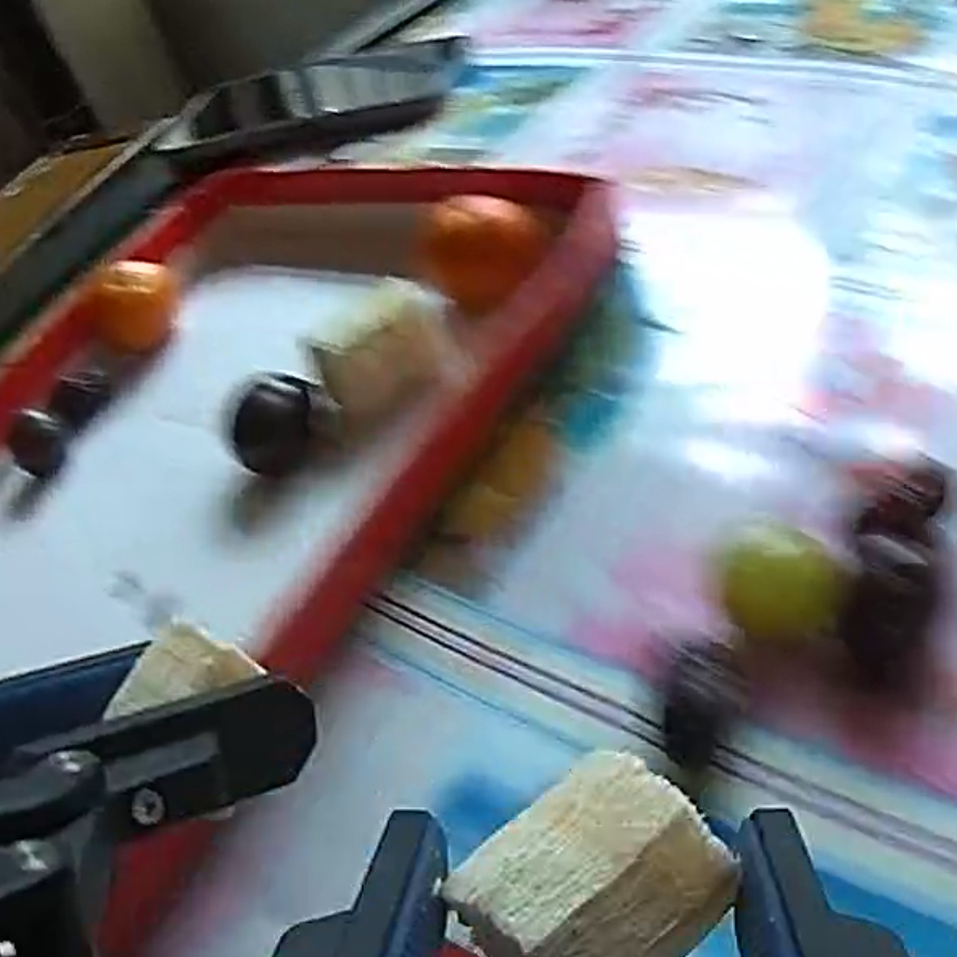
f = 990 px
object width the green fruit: 3 centimetres
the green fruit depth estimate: 20 centimetres
